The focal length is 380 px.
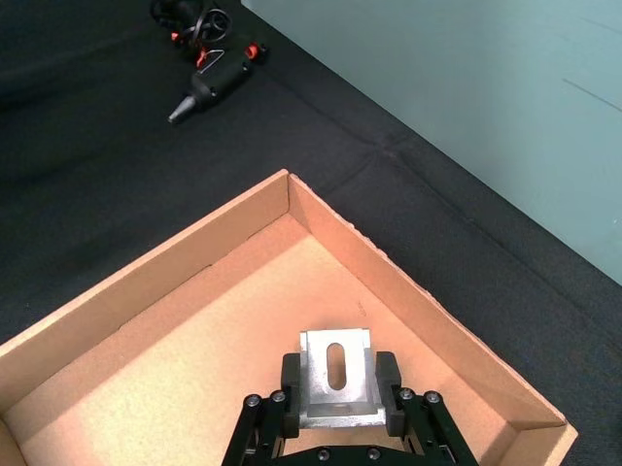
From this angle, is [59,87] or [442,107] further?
[442,107]

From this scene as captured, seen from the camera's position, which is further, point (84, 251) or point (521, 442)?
point (84, 251)

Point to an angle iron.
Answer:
[335,387]

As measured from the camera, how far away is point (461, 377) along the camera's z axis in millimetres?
215

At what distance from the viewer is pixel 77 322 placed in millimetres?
193

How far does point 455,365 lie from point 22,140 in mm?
346

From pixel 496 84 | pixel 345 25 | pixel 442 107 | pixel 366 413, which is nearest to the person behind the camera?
pixel 366 413

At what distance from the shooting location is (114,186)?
0.274m

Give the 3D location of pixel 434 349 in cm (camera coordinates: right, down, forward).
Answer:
(7.2, 6.7, 22.0)

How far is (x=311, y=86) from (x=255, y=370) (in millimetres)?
247

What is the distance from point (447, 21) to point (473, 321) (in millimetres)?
451

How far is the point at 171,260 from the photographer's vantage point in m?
0.215

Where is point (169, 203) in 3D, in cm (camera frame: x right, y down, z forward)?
(-9.9, -2.2, 27.0)

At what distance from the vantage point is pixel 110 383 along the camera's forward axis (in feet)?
0.666

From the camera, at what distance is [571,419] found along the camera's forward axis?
0.679 feet

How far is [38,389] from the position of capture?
0.199 m

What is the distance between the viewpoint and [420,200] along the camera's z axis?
0.279 metres

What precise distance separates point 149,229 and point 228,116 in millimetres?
119
